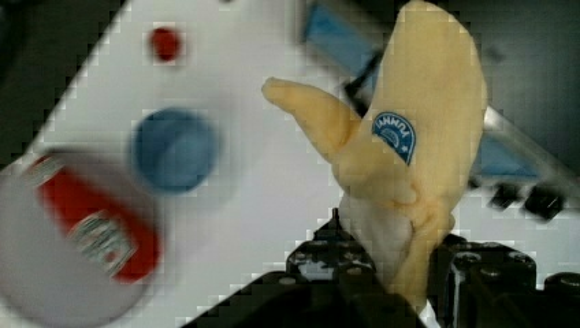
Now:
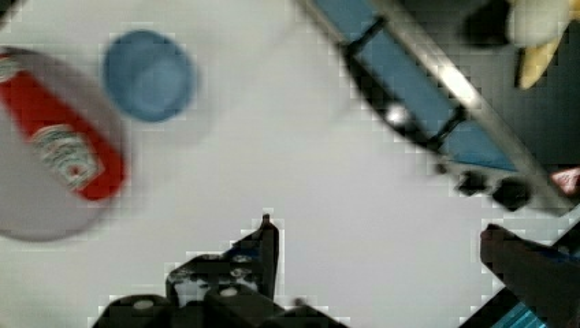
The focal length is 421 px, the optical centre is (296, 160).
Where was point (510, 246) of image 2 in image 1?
on the gripper
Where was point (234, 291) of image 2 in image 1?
on the gripper
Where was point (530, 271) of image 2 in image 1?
on the gripper
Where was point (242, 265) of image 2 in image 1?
on the gripper
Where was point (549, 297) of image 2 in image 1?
on the gripper
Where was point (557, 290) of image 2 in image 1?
on the gripper
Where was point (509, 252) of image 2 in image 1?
on the gripper
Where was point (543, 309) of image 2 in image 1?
on the gripper
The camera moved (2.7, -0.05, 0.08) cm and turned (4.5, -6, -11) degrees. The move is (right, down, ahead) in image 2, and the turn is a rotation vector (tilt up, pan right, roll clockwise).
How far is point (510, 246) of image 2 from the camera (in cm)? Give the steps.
In image 1: it moves with the camera, so can't triangulate
Estimated depth ≈ 15.0 cm
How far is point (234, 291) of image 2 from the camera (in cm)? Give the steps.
In image 1: it moves with the camera, so can't triangulate
Estimated depth ≈ 10.2 cm
